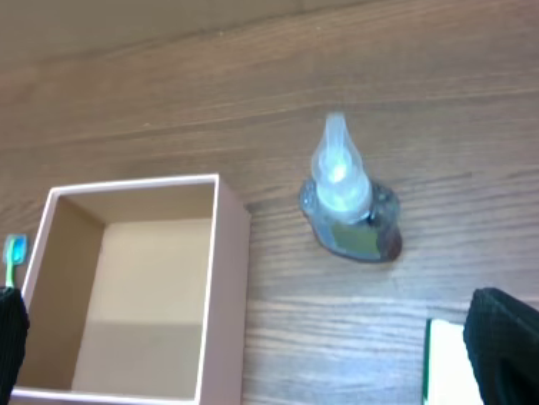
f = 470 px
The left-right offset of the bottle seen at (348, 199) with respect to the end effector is 8.1 cm to the right.
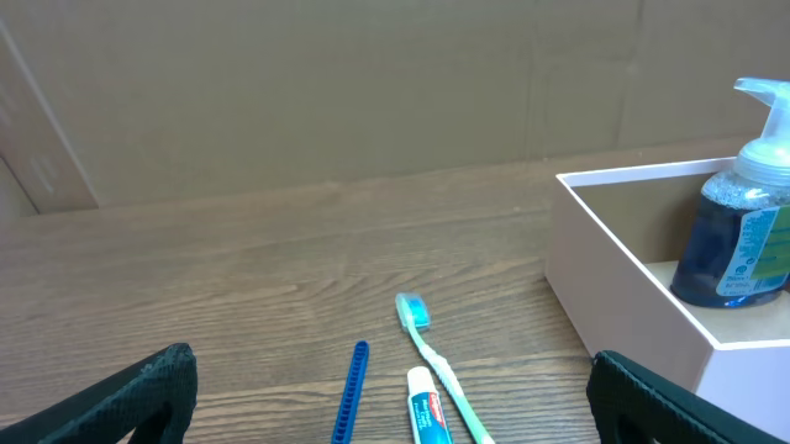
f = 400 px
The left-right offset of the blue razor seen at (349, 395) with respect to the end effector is 3.2 cm to the left.
